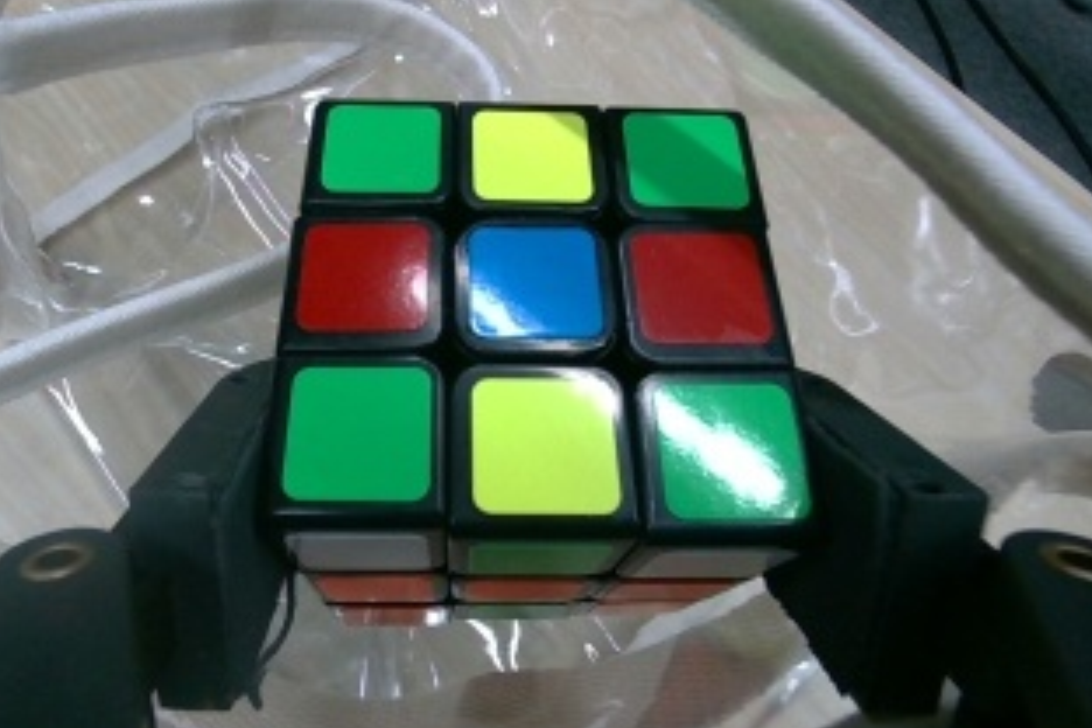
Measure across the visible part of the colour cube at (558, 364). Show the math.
Real size: about 5.4 cm
Edges: (281, 364), (789, 364)
Size in the image = 789 - 281 = 508 px
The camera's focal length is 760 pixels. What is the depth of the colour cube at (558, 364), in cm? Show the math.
Distance = focal length * real size / size in the image = 760 * 5.4 / 508 = 8.1 cm
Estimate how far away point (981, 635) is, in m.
0.066
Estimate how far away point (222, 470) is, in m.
0.070
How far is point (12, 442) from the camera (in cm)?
24.3
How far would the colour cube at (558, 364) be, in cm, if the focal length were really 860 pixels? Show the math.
Distance = focal length * real size / size in the image = 860 * 5.4 / 508 = 9.1 cm
